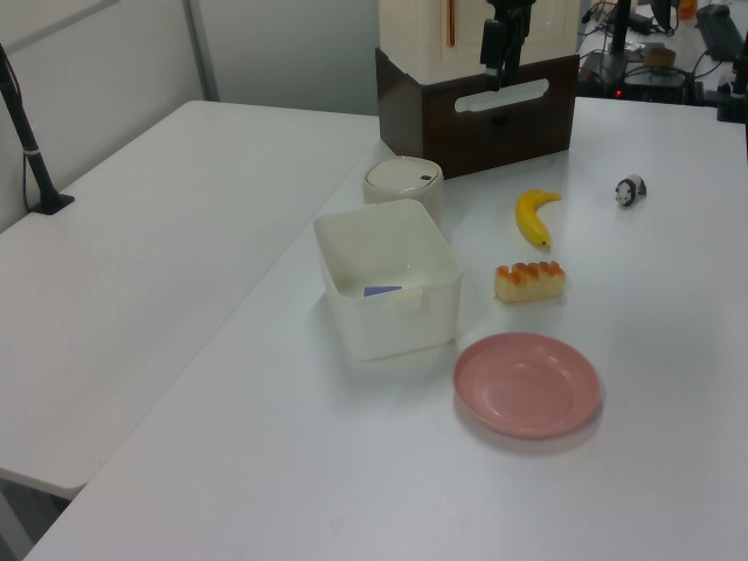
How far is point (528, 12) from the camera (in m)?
1.071
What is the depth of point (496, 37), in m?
0.981
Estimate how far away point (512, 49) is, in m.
1.096
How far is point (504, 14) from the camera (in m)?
0.990
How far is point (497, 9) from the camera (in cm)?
99.2
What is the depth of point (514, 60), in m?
1.103
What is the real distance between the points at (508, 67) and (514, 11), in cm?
11.4
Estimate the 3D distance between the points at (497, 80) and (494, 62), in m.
0.043
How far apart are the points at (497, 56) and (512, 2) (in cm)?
7.4
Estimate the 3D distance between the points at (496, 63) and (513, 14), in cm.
8.0
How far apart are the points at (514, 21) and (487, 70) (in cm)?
7.6
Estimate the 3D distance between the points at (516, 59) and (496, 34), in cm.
13.4
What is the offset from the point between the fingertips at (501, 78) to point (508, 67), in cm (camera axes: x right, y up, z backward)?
1.7, 2.7, -3.1
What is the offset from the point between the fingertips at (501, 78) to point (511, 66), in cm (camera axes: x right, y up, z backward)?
2.0, 2.8, -2.8
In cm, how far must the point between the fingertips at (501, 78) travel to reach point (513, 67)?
4.4
